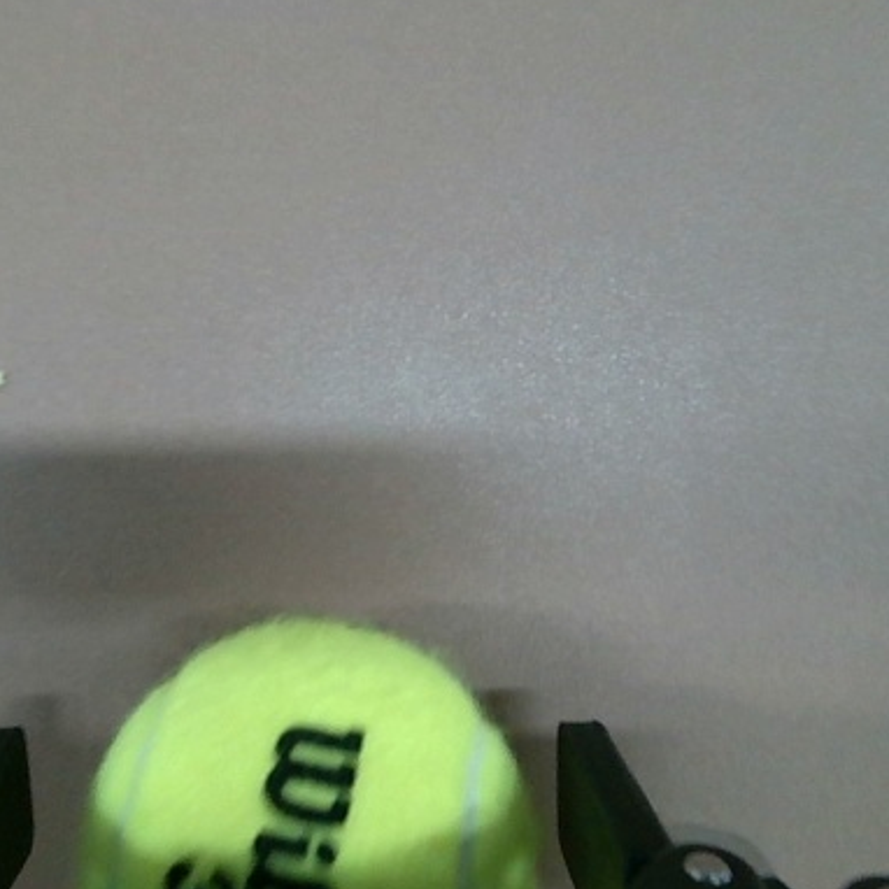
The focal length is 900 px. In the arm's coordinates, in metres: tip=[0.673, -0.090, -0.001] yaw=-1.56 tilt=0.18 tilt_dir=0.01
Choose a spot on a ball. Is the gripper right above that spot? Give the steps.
Ball: pixel (306, 822)
Going straight down, the gripper lands at: (295, 747)
Offset right in the image ≈ 0.004 m
Offset up in the image ≈ 0.002 m
Image right, in the arm's axes = (cos(yaw), sin(yaw)) = (cos(-1.56), sin(-1.56)) = (0.011, -1.000)
Image up, in the arm's axes = (-sin(yaw), cos(yaw)) = (1.000, 0.011)
Move = offset right * image right + offset up * image up = 0.004 * (0.011, -1.000) + 0.002 * (1.000, 0.011) = (0.002, -0.004) m
Goal = tip + move = (0.673, -0.090) + (0.002, -0.004) = (0.675, -0.094) m
Distance to move = sqrt(0.002^2 + (-0.004)^2) = 0.004 m
Lined up (within 0.02 m)? 0.004 < 0.02, so yes
